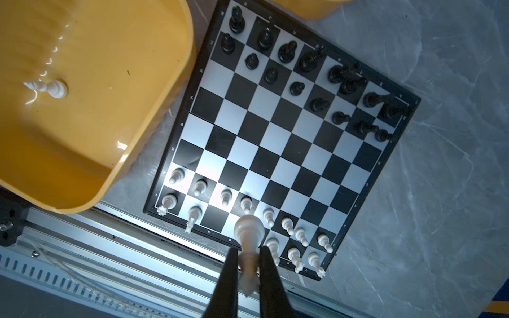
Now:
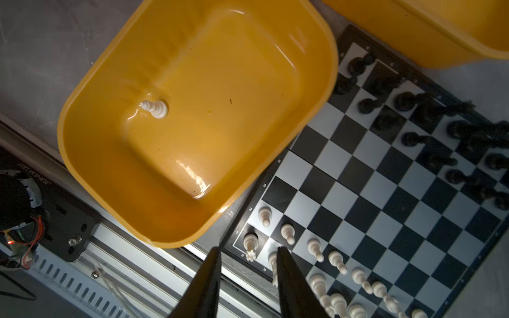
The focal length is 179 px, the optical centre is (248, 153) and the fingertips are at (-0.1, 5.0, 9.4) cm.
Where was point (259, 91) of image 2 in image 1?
[154, 59]
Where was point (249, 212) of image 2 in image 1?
[163, 175]
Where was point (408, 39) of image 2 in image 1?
out of view
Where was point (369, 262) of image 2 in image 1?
[276, 202]
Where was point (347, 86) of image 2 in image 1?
[232, 44]
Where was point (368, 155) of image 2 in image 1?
[262, 108]
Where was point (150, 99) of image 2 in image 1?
[44, 80]
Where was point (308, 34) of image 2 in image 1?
out of view
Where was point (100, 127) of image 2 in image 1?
out of view
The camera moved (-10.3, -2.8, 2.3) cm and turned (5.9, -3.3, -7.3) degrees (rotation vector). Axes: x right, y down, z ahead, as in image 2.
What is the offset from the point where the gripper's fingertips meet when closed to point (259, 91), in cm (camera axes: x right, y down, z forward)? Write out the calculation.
Match in image 1: (154, 59)
Lens distortion: small
Without the rotation = (154, 59) rotated by (-5.9, 3.3, 7.3) degrees = (181, 74)
Disparity in x = 181 - 259 = -78 px
Pixels from centre = 181 - 248 = -67 px
Depth = (focal length * move right - pixels from centre * move ahead) / disparity = (179 * (-10.3) - (-67) * 2.3) / (-78) = (-1843.7 - (-154.1)) / (-78) = -1689.6 / (-78) = 21.7 cm
Right of the camera: about 1.3 cm
Down from the camera: about -7.1 cm
From the fingertips = (right, down, depth) - fingertips = (1.3, -7.1, 21.7) - (-0.1, 5.0, 9.4) = (1.4, -12.1, 12.3) cm
Between the fingers? no
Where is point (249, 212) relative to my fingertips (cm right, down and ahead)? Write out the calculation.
Match in image 1: (163, 175)
Lens distortion: small
Without the rotation = (163, 175) rotated by (-5.9, 3.3, 7.3) degrees = (171, 183)
Disparity in x = 171 - 249 = -78 px
Pixels from centre = 171 - 248 = -77 px
Depth = (focal length * move right - pixels from centre * move ahead) / disparity = (179 * (-10.3) - (-77) * 2.3) / (-78) = (-1843.7 - (-177.1)) / (-78) = -1666.6 / (-78) = 21.4 cm
Right of the camera: about 0.1 cm
Down from the camera: about 6.5 cm
From the fingertips = (right, down, depth) - fingertips = (0.1, 6.5, 21.4) - (-0.1, 5.0, 9.4) = (0.2, 1.5, 12.0) cm
Between the fingers? no
